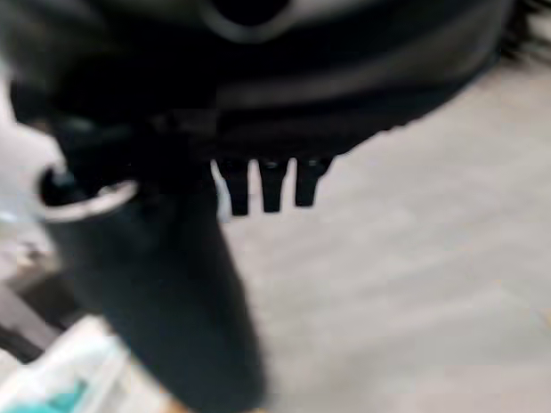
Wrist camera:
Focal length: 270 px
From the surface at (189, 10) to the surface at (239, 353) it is 0.105 metres.
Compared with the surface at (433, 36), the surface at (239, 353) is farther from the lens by 0.057 metres.
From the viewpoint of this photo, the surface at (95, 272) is 0.060 metres away.
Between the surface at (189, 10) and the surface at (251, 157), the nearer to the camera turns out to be the surface at (189, 10).
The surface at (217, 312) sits 0.075 metres from the camera.
